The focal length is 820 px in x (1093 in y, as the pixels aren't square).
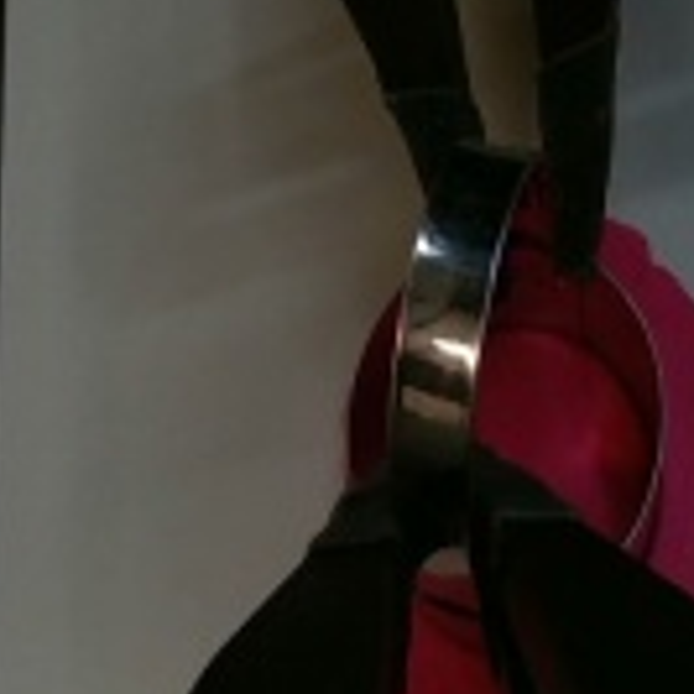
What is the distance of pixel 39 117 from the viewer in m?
0.28

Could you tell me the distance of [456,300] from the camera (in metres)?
0.12

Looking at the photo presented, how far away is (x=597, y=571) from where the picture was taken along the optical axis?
108 millimetres

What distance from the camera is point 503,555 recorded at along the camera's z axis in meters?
0.11

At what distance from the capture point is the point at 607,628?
0.09 meters

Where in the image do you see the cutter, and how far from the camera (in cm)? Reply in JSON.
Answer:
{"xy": [456, 315], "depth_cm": 12.3}

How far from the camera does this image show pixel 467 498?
128mm
